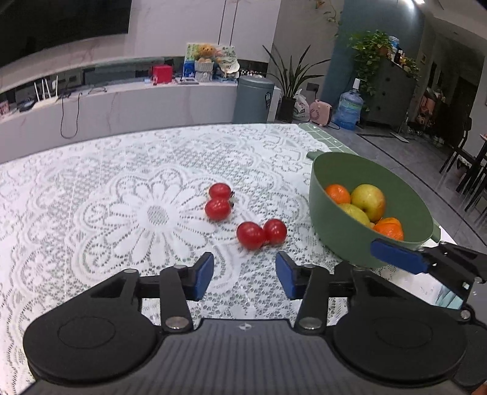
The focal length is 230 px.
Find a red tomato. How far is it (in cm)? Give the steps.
Pixel: (251, 235)
Opposite edges: (240, 224), (261, 246)
Apparent span = √((261 − 240)² + (246 − 224)²) = 30 px
Physical span ≈ 3.5 cm
Depth = focal length × physical span / apparent span = 230 × 3.5 / 30 = 26.8 cm
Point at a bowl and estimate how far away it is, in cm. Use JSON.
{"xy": [342, 233], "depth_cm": 23.4}
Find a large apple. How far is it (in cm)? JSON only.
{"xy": [367, 196], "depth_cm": 30.6}
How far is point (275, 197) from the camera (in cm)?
35.5
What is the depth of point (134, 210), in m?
0.28
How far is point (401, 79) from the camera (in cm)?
216.4
